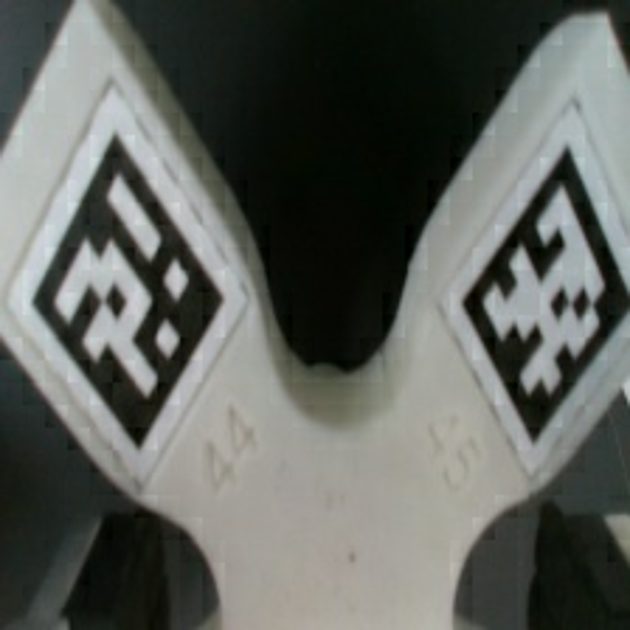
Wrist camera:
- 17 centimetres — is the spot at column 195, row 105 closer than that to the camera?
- yes
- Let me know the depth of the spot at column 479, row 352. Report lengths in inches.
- 3 inches
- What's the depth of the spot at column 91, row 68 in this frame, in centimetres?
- 6 centimetres
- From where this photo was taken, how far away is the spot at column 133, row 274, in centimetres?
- 6 centimetres
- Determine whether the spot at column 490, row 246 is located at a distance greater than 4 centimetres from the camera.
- yes
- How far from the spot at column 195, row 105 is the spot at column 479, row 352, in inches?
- 3 inches
